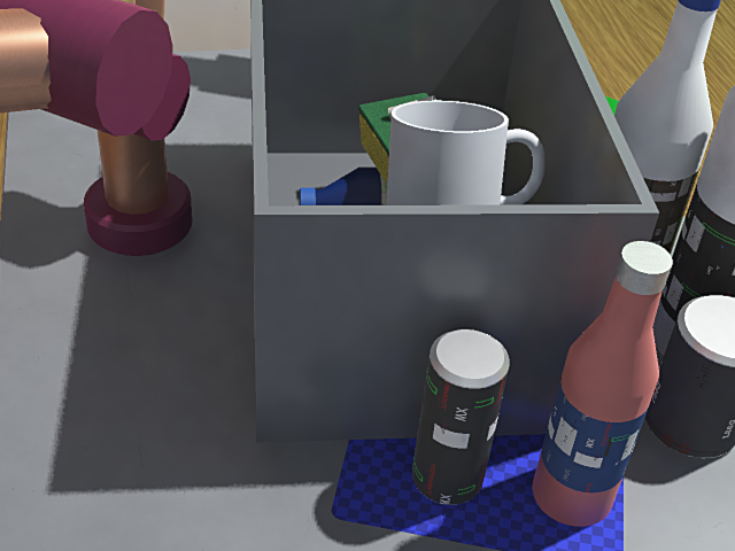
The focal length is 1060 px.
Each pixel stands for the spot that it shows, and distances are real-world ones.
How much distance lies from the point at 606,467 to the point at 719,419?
0.390 feet

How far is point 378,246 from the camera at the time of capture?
2.245 ft

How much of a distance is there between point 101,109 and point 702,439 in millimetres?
503

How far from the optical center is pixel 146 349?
0.869 meters

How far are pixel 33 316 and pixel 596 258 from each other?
0.470 metres

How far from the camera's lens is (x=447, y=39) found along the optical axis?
3.311ft

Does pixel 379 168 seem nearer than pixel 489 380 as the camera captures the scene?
No

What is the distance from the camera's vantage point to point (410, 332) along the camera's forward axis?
0.740m

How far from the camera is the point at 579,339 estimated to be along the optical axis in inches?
27.30

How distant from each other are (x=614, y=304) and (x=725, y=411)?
0.188 metres

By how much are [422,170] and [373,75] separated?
0.860 feet

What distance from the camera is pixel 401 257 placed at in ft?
2.272

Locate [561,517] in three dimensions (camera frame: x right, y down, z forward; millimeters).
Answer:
(139, 174, 764)

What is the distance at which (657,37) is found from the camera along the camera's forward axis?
266.1 cm

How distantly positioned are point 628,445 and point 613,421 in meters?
0.036

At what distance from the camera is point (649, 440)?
0.831 m

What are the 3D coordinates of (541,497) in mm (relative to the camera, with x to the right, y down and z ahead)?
(126, 161, 771)

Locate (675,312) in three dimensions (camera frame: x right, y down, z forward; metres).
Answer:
(0.253, 0.031, 0.872)

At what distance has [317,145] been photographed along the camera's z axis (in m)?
1.077
